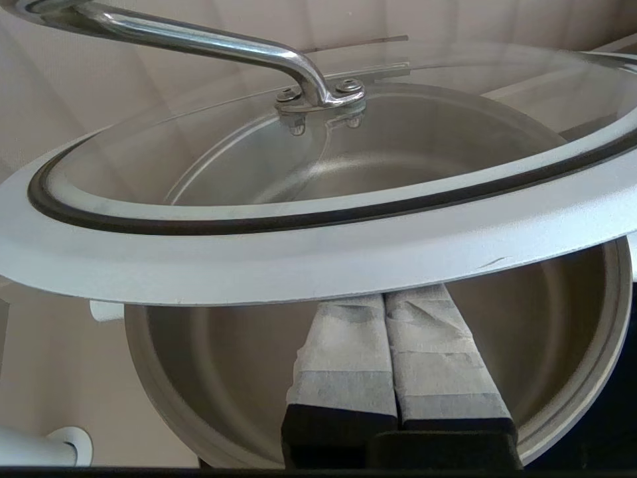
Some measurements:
The camera sees the point at column 634, row 32 at a depth of 0.537m.
From where the picture was taken, the point at column 602, row 436 is about 0.288m away.
The real-world distance between the point at column 507, row 32 and the point at column 112, row 358 is approximately 0.536m.
In this photo, of the point at column 507, row 32 and the point at column 112, row 358, the more distant one is the point at column 507, row 32.
The range from the camera to the point at column 42, row 108 is 0.387m.
The real-world distance between the point at column 634, row 32 and the point at column 54, row 447 is approximately 0.772m.
The distance from the camera to the point at column 54, row 447 comes out to 0.338m.
The estimated depth of the point at column 119, row 66 from the camera is 0.388m.
